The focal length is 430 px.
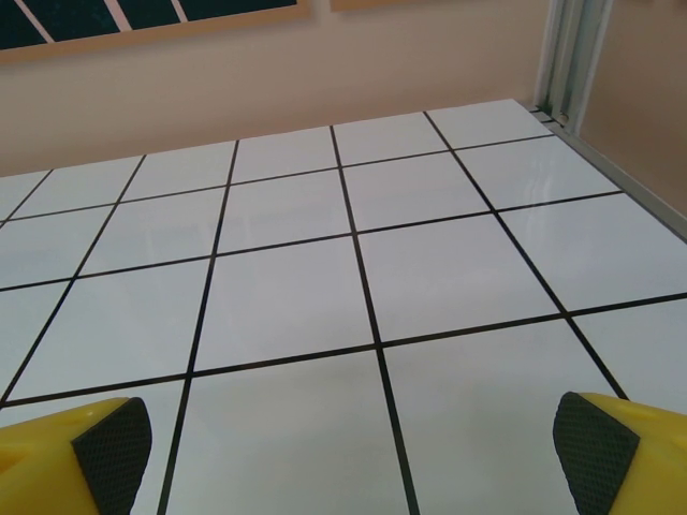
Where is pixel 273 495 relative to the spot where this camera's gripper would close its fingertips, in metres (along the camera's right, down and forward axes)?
(-0.030, 0.060, 0.078)

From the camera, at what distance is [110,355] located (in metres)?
0.237

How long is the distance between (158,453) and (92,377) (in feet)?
0.225

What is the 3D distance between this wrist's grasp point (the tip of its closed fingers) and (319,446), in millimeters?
103

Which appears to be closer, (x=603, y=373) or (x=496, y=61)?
(x=603, y=373)

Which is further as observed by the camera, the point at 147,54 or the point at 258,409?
the point at 147,54

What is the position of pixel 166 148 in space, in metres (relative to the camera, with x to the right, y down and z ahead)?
(-0.194, -0.125, 0.465)

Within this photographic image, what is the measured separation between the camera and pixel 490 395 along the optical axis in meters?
0.194

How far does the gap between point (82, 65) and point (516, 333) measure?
457 millimetres

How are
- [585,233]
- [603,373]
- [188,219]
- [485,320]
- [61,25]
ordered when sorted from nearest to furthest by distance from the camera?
[603,373], [485,320], [585,233], [188,219], [61,25]

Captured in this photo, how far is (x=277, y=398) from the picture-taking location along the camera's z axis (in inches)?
8.07

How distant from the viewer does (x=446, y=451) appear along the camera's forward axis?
0.580 ft

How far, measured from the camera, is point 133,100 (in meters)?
0.434

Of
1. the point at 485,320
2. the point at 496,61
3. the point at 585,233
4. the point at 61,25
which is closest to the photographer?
the point at 485,320

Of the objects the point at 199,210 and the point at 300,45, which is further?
the point at 300,45

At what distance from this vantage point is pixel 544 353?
20.8 centimetres

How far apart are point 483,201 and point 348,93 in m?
0.216

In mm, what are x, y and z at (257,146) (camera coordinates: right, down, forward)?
(-88, -118, 432)

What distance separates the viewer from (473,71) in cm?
45.1

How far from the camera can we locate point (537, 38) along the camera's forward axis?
1.435ft

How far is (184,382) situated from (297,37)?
34.8 cm

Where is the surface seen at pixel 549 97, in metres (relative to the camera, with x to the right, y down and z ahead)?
(0.226, -0.181, 0.461)

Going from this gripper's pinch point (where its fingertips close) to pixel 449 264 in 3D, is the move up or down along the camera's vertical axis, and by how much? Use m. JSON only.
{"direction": "up", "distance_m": 0.033}

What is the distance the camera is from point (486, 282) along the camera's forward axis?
0.250m

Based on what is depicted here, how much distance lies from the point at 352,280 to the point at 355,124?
0.783ft

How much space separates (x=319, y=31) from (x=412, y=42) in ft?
0.312

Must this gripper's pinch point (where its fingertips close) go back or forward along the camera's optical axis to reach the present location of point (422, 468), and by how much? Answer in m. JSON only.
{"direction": "forward", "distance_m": 0.079}
